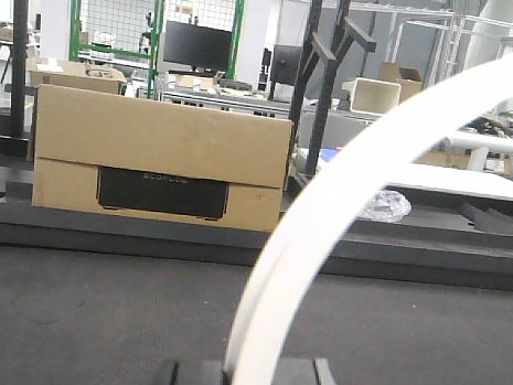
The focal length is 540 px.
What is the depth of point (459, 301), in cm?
106.7
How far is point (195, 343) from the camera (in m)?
0.786
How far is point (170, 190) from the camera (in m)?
1.020
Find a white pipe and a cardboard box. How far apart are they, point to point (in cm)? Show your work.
White pipe: at (331, 201), depth ~ 9.6 cm
Cardboard box: at (145, 159), depth ~ 99.4 cm
Difference in the image plane ~ 22.9 cm
Depth difference = 99.4 - 9.6 = 89.8 cm
Distance = sqrt(difference in the image plane**2 + depth difference**2) = sqrt(22.9**2 + 89.8**2) = 92.7 cm
